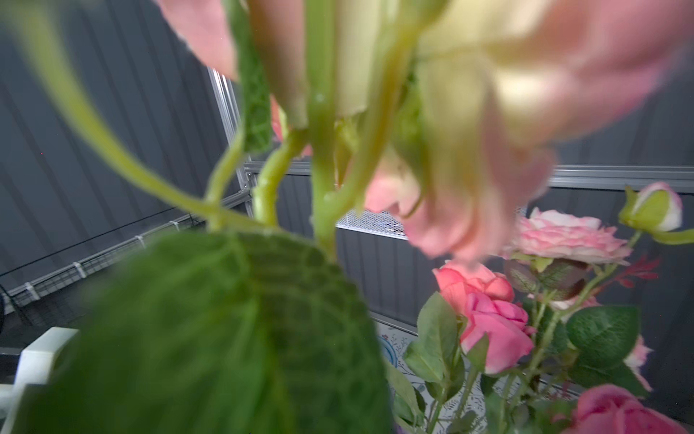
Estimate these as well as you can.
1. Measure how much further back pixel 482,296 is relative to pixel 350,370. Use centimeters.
17.3 centimeters.
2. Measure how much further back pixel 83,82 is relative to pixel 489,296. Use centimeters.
30.8 centimeters.
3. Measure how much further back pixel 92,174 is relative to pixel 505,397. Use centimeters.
36.2 centimeters.
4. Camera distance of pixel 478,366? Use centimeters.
20.2 centimeters.
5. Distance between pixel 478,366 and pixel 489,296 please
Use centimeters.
5.9 centimeters.
